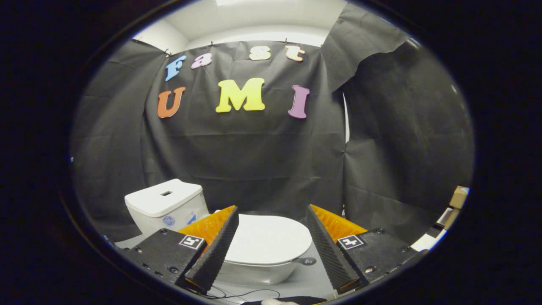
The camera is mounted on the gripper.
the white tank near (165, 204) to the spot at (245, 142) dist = 79.0 cm
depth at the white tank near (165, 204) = 32.9 cm
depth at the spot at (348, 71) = 66.1 cm
